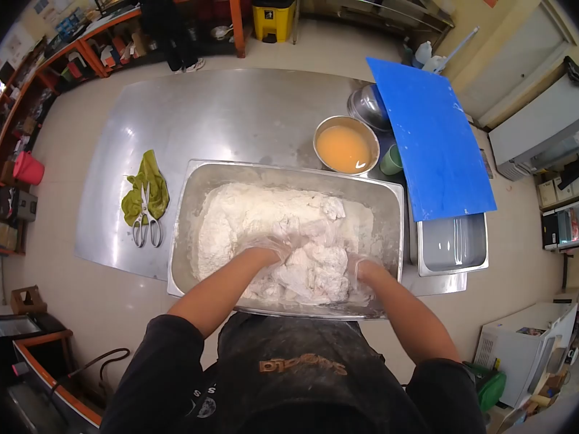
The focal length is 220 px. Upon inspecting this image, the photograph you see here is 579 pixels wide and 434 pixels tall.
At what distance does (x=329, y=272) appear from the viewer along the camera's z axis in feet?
1.604

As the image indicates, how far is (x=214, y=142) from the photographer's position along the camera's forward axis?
26.33 inches

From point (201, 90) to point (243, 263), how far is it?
72.5 centimetres

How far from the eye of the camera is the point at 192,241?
525 millimetres

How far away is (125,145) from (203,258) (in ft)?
1.769

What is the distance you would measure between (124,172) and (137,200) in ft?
0.495

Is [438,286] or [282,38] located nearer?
[438,286]

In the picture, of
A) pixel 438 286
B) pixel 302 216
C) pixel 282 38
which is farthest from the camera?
pixel 282 38

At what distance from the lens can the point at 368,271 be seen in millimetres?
450

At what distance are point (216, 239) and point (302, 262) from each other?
20.9 centimetres

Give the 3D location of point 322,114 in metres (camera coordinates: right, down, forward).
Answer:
(0.113, -0.354, 0.707)

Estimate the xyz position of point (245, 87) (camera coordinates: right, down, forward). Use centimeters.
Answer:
(-16.9, -49.3, 73.2)

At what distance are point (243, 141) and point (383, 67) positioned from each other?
0.561 m

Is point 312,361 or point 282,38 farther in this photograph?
point 282,38

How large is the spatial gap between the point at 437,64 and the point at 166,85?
1.930 metres

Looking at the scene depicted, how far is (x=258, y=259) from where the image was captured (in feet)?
1.382

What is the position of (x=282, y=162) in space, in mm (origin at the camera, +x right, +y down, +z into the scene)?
(-21, -161, 642)

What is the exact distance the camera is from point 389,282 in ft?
1.366

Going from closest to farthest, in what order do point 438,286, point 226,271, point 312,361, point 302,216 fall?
point 312,361 < point 226,271 < point 302,216 < point 438,286

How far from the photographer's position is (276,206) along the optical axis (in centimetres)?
60.7

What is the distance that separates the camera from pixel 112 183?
0.590 metres

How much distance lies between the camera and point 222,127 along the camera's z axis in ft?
2.239
